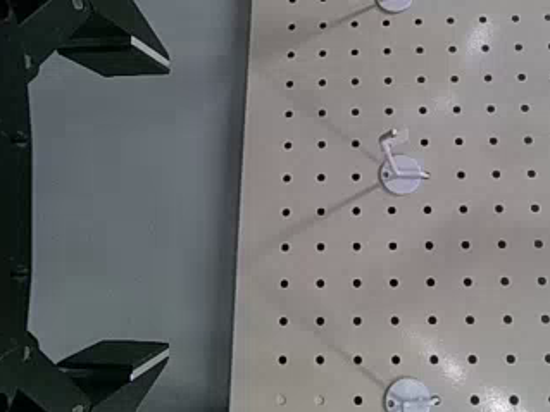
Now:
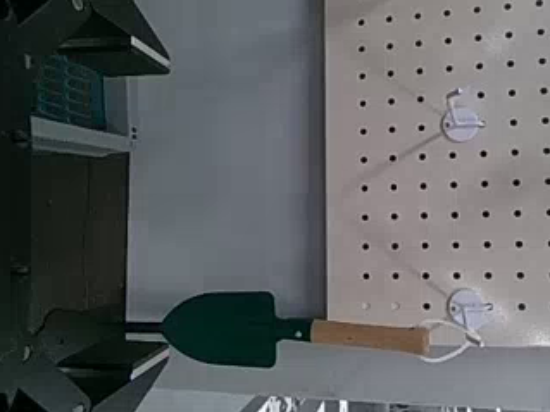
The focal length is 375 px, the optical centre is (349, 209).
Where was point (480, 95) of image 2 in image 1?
[423, 142]
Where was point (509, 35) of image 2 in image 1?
[455, 79]
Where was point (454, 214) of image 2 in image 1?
[393, 282]
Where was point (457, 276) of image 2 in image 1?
[397, 361]
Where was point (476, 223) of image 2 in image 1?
[420, 293]
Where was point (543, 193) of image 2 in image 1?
[497, 258]
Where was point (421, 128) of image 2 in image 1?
[355, 177]
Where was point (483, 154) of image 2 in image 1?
[427, 210]
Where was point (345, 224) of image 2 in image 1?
[259, 292]
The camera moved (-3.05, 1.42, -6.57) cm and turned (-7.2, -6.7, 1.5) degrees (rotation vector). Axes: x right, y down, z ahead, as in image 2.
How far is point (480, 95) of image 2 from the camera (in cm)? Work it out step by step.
Match in image 1: (423, 142)
Lens distortion: small
Without the rotation = (423, 142) rotated by (7.2, 6.7, -1.5) degrees = (471, 86)
Shift in x = 471 - 480 = -9 px, too small to triangulate
Depth by eye ≈ 36.5 cm
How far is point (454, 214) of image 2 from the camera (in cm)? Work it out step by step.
Match in image 1: (393, 282)
Lens distortion: small
Without the rotation = (393, 282) rotated by (7.2, 6.7, -1.5) degrees = (439, 233)
Shift in y = 233 - 214 = 19 px
Pixels from centre = 233 - 209 = 24 px
Depth = (focal length * move down - pixels from centre * move ahead) / shift = (375 * 1.42 - 24 * (-6.57)) / 19 = (532.5 - (-157.68)) / 19 = 690.18 / 19 = 36.3 cm
